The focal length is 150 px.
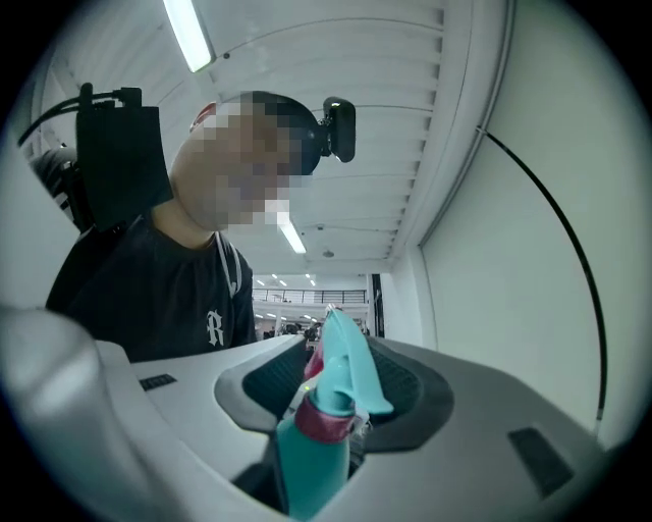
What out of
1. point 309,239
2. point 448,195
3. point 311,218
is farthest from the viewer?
point 309,239

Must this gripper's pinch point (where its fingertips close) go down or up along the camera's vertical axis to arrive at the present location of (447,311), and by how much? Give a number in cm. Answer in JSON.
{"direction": "down", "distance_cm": 50.2}

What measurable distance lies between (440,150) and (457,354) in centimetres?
199.3

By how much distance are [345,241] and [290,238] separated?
1067mm

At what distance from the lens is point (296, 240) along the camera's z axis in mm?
2263

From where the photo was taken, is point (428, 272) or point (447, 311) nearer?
point (447, 311)

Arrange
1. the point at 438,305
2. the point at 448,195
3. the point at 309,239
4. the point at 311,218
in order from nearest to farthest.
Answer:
the point at 448,195
the point at 438,305
the point at 311,218
the point at 309,239

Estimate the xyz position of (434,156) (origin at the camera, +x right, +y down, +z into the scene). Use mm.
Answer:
(982, -1000, 1096)

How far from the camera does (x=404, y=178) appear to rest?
1.591 meters

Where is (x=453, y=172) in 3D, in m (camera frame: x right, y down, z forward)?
(1.199, -0.875, 1.110)

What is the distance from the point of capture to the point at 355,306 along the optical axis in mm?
5227

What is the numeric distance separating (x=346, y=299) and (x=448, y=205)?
14.606 feet

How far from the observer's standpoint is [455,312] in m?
1.322

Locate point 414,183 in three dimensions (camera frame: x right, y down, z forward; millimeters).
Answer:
(1043, -992, 1625)

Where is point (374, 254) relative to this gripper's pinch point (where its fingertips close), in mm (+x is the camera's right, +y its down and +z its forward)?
(970, -248, 3093)

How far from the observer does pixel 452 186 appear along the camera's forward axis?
1.227 metres

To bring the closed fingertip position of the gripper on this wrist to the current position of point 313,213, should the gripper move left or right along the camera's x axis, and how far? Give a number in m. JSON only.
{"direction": "left", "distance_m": 0.232}

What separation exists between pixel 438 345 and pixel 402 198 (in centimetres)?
198.8

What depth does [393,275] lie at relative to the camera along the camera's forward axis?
312.9 centimetres

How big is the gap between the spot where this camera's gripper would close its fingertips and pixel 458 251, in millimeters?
1790

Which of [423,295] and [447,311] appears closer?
[447,311]

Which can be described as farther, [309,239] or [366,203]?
[309,239]

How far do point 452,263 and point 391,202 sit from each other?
3.635ft

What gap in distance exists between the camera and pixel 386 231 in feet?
8.276

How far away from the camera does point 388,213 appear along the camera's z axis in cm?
213.7

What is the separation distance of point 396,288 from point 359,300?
2485 mm

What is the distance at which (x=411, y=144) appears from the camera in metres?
1.212
